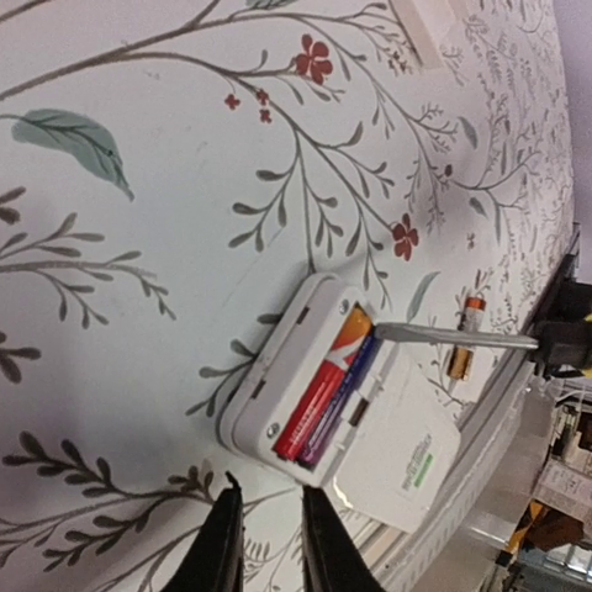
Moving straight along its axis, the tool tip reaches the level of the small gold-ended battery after 0.099 m.
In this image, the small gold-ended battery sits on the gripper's right.
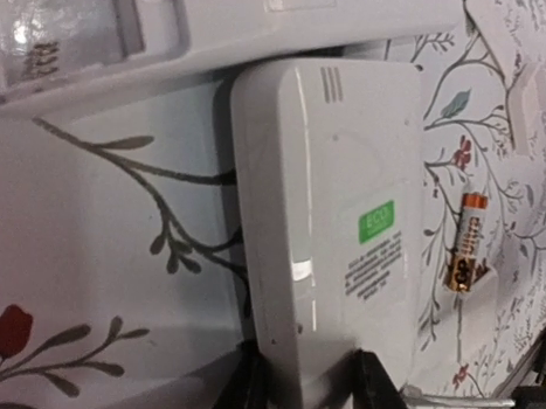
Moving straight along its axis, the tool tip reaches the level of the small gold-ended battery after 0.062 m.
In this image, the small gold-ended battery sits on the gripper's right.
